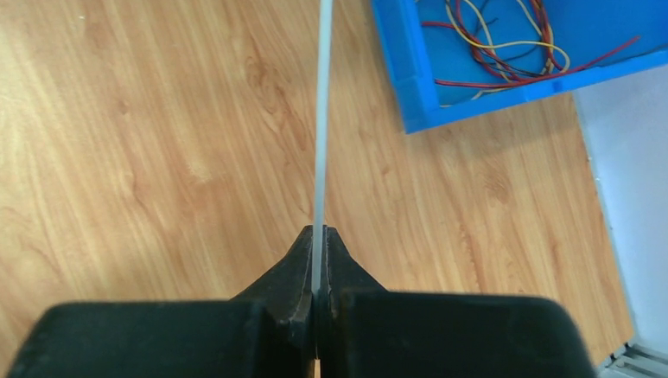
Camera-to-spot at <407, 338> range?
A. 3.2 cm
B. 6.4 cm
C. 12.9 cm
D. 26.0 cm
A
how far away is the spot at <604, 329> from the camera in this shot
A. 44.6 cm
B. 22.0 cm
A
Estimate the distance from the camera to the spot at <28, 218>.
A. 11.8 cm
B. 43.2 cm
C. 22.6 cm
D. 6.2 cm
C
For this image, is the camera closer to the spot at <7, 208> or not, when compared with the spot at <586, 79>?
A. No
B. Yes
B
